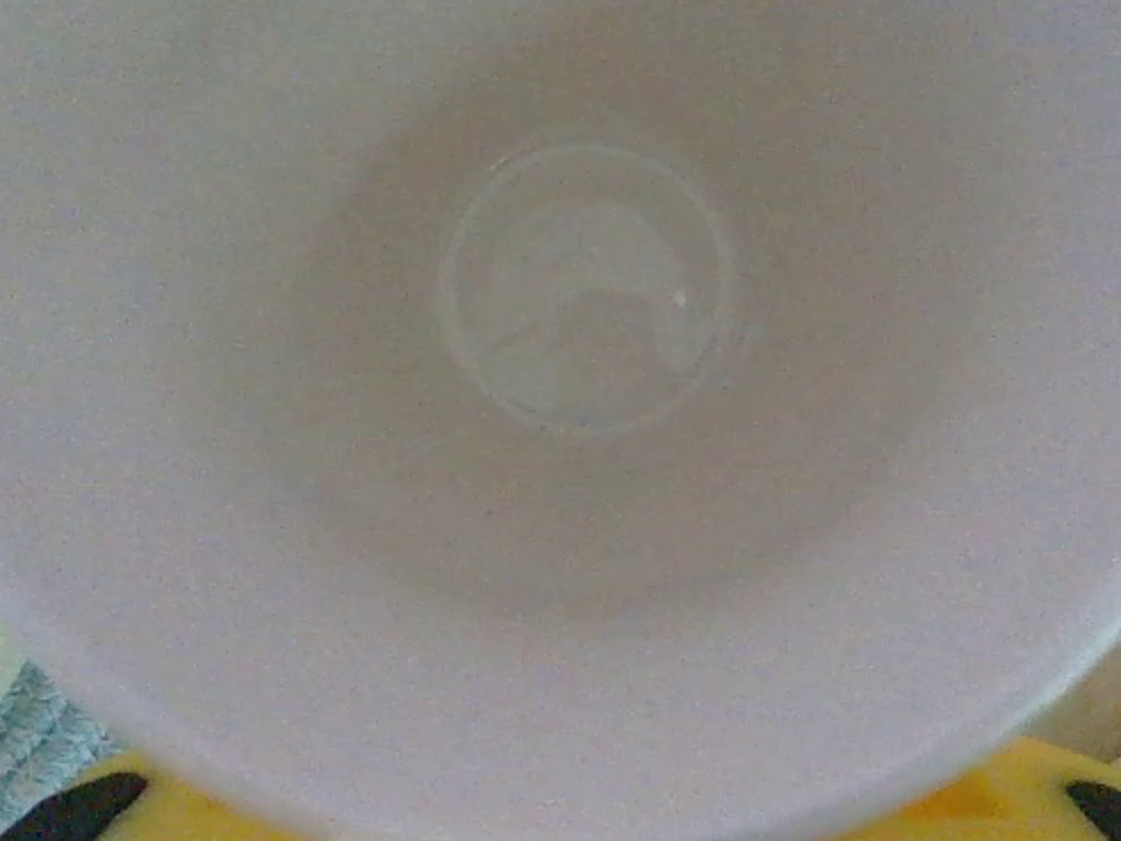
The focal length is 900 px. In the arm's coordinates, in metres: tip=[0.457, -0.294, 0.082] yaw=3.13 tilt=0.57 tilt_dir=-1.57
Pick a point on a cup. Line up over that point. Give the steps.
Cup: at (568, 331)
Spot straight below the gripper: (600, 632)
Gap right in the picture ~ -0.006 m
Gap up in the picture ~ 0.036 m
Picture right, in the arm's axes = (cos(yaw), sin(yaw)) = (cos(3.13), sin(3.13)) = (-1.000, 0.012)
Picture up, in the arm's axes = (-sin(yaw), cos(yaw)) = (-0.012, -1.000)
Move = gap right * picture right + gap up * picture up = -0.006 * (-1.000, 0.012) + 0.036 * (-0.012, -1.000) = (0.006, -0.036) m
Target = tip + move = (0.457, -0.294) + (0.006, -0.036) = (0.463, -0.330) m
Distance to move = sqrt(0.006**2 + (-0.036)**2) = 0.036 m
Already lined up (within 0.02 m)? 0.036 >= 0.02, so no
